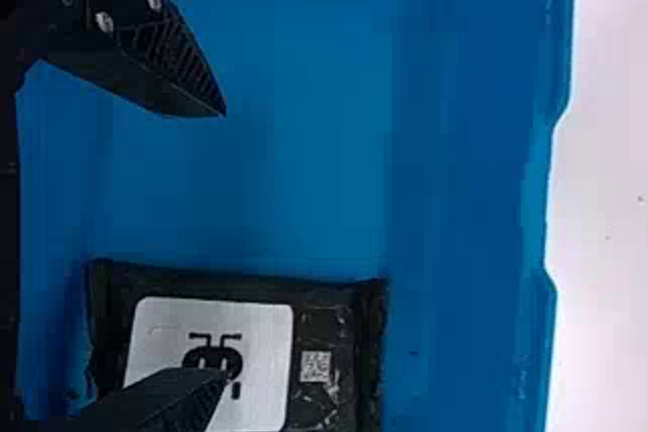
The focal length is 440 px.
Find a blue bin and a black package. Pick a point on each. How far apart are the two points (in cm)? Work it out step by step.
Blue bin: pixel (366, 174), depth: about 25.3 cm
Black package: pixel (289, 332), depth: about 21.3 cm
Offset across the image: about 9.0 cm
Depth offset = 25.3 - 21.3 = 4.0 cm
Total distance = sqrt(offset across the image^2 + depth offset^2) = sqrt(9.0^2 + 4.0^2) = 9.8 cm
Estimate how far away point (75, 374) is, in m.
0.202
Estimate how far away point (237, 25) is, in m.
0.229
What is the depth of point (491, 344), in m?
0.219
